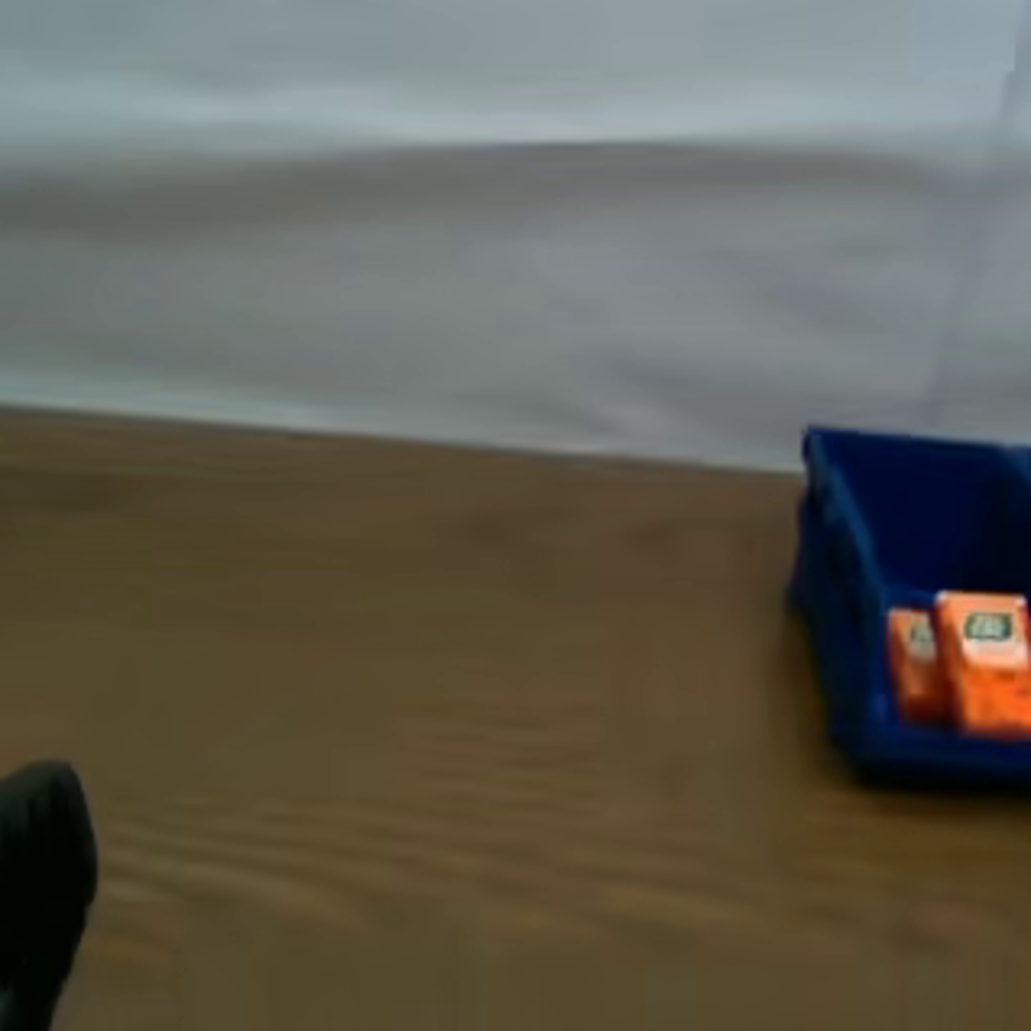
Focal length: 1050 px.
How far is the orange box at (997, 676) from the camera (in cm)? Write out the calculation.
Real span ≈ 5.7 cm
Edges: (974, 594), (1015, 737)
Apparent span = sqrt((1015 - 974)^2 + (737 - 594)^2) = 149 px
Distance from the camera = focal length * real span / apparent span = 1050 * 5.7 / 149 = 40.2 cm
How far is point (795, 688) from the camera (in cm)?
44.3
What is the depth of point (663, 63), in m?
0.541
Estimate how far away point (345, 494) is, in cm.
56.1
